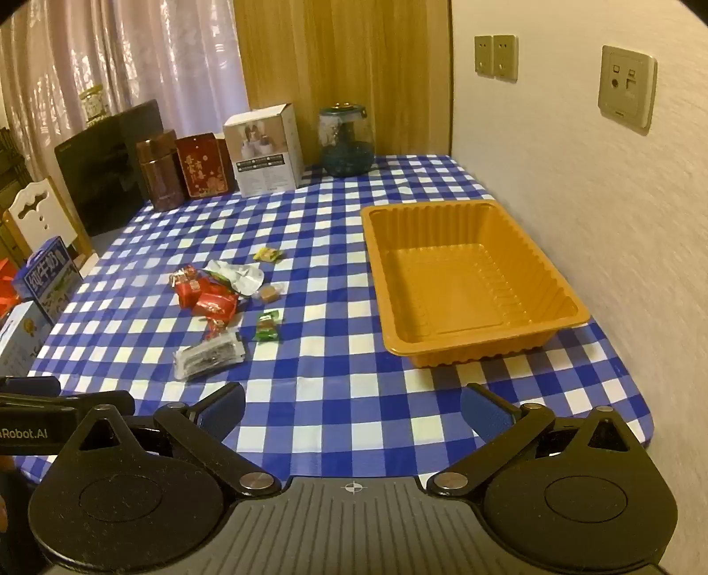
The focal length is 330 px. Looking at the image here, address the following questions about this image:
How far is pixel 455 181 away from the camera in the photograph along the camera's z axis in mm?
672

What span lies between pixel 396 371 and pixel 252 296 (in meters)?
0.229

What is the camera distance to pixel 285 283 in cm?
46.4

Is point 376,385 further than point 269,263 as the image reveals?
No

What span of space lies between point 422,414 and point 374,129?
71.3 cm

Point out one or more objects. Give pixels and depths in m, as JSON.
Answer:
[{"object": "orange tray", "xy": [571, 310], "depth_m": 0.287}]

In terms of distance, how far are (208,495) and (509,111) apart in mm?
651

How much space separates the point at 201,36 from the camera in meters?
1.088

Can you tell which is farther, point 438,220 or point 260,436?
point 438,220

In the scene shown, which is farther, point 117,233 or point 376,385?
point 117,233

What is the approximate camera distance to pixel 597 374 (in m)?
0.285

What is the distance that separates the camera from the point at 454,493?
53 mm

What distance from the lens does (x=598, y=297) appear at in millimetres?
336

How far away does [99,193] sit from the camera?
0.860 m

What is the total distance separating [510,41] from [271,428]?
0.666m

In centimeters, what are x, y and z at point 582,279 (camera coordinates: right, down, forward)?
(32.3, -3.4, 36.7)

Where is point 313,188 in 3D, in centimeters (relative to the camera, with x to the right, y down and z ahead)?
(-7.0, -25.7, 70.2)

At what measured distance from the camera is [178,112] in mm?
1339
